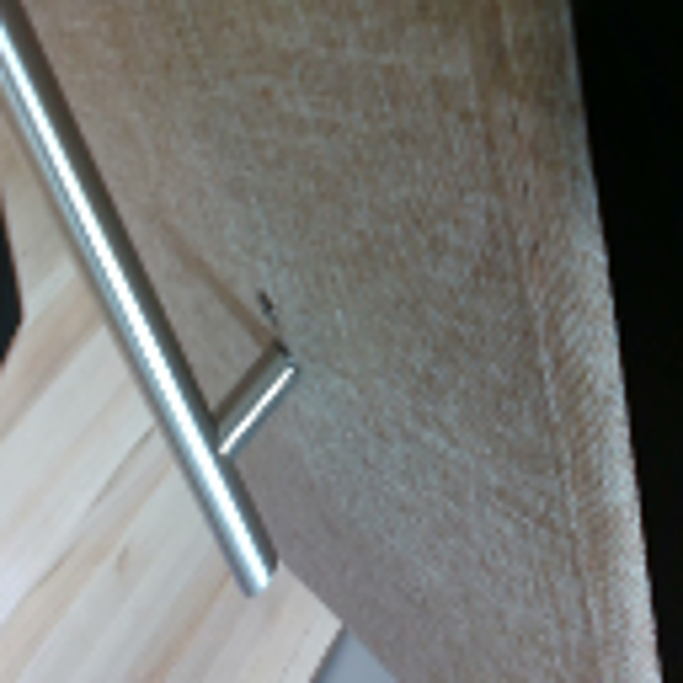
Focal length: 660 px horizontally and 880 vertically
the point at column 157, row 386 z distance from camera	157 millimeters
farther target (the silver bar handle at column 146, row 333, the point at column 402, row 29)	the silver bar handle at column 146, row 333
the point at column 77, row 45 range from camera	187 millimeters
